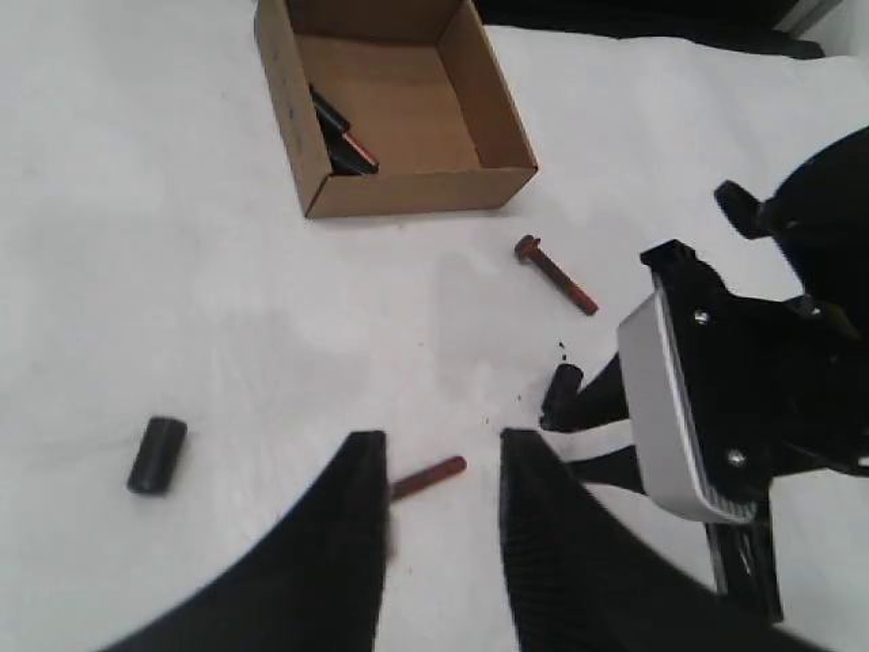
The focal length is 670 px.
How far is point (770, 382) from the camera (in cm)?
22.1
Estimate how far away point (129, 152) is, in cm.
38.0
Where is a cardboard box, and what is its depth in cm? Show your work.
Pixel: (414, 189)
Edges: (274, 110), (513, 98)
Span in pixels = √((513 − 274)² + (110 − 98)²) = 239 px
Actual span ≈ 15.9 cm
Depth = focal length × actual span ÷ span in pixels = 670 × 15.9 ÷ 239 = 44.6 cm
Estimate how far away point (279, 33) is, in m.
0.410
